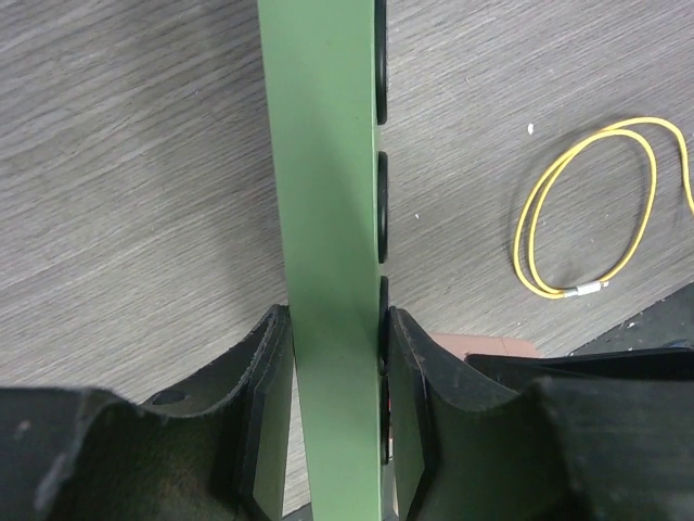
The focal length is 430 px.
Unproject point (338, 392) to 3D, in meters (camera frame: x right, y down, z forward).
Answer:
(-0.003, 0.043, 0.140)

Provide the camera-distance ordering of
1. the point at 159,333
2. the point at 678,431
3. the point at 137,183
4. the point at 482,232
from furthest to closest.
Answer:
the point at 482,232 → the point at 159,333 → the point at 137,183 → the point at 678,431

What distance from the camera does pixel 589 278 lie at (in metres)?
0.304

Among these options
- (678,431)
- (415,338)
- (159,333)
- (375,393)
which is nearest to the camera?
(678,431)

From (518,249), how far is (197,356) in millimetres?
202

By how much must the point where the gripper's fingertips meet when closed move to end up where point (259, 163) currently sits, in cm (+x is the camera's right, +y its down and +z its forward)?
(-3.7, -6.4, 4.7)

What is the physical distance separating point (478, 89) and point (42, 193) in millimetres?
206

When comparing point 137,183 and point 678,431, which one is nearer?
point 678,431

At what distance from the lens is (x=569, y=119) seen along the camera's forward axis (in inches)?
9.53

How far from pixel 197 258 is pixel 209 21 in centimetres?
10.3

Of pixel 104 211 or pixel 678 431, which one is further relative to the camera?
pixel 104 211

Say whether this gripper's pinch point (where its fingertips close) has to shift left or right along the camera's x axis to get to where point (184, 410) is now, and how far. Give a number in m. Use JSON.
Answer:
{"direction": "left", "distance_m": 0.021}

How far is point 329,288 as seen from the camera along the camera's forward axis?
12.5 centimetres

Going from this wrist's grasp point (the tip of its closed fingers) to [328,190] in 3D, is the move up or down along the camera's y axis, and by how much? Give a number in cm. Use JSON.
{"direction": "up", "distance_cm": 3.8}

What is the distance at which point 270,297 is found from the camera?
227mm

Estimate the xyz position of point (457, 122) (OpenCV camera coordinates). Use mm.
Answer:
(56, -73, 220)

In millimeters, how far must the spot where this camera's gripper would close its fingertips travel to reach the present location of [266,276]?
82

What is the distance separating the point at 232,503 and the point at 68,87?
16.5cm

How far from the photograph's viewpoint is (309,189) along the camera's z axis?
11.5 cm

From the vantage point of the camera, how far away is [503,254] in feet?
0.880

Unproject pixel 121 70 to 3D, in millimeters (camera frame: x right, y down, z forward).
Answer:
(-88, -75, 164)

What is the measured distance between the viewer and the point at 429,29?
19.6 cm

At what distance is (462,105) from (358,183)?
0.131 m

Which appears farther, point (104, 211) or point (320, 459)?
point (104, 211)

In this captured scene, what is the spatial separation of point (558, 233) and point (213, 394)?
10.32 inches

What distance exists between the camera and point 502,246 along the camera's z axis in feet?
0.870

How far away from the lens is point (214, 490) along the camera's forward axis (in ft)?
0.202
